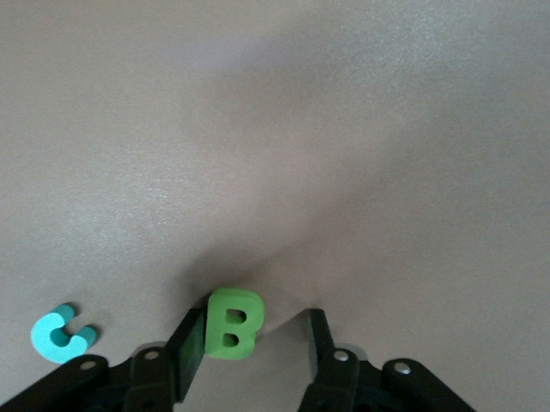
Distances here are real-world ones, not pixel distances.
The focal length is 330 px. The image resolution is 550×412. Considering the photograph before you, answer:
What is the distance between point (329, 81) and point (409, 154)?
4.6 centimetres

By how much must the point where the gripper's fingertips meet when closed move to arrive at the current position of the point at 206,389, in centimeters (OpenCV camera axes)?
(-2.4, 2.6, -0.3)

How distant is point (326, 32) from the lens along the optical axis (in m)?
0.131

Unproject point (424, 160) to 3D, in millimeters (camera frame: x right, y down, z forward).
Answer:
(62, -21, 141)

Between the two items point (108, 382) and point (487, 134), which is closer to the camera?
point (108, 382)

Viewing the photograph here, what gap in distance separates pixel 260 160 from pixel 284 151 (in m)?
0.011

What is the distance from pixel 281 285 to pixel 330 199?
45 millimetres

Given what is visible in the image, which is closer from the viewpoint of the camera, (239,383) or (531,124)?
(531,124)

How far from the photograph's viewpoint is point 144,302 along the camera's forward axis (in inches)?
6.01

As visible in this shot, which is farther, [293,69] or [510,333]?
[510,333]

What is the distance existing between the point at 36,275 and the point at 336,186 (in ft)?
0.462

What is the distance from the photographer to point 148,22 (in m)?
0.130

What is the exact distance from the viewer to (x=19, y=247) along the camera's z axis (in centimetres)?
14.7

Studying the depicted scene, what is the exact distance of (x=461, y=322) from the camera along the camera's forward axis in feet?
0.510

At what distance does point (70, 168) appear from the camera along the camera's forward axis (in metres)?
0.141

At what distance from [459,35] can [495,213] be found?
7.6 centimetres

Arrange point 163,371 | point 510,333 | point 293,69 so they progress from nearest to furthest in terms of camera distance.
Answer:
point 163,371 < point 293,69 < point 510,333

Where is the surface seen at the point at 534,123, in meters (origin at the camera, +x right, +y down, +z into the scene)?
(0.108, -0.036, 0.138)

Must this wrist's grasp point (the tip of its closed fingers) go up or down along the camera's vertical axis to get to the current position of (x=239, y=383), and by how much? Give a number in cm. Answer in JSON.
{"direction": "down", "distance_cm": 2.2}

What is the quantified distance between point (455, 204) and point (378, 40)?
7.6 cm

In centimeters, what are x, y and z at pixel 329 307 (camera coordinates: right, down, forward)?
(2.4, 4.5, 15.4)

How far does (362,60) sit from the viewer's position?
0.437 feet

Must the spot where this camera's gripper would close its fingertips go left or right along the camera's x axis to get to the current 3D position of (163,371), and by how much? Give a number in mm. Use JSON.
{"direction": "left", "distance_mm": 25}

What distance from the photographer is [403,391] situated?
0.098m

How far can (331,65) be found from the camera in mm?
133

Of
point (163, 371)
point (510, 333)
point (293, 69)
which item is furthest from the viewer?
point (510, 333)

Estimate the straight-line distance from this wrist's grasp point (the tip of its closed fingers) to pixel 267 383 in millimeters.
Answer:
23
